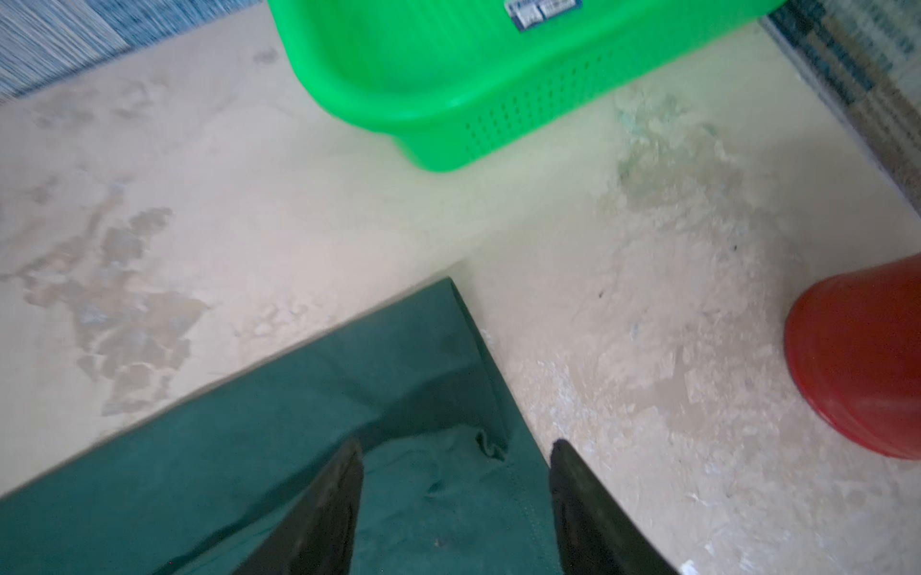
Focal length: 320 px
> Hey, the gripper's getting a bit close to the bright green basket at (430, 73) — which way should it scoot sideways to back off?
right
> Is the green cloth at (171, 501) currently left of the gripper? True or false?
true
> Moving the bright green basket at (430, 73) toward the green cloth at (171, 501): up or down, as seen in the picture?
down
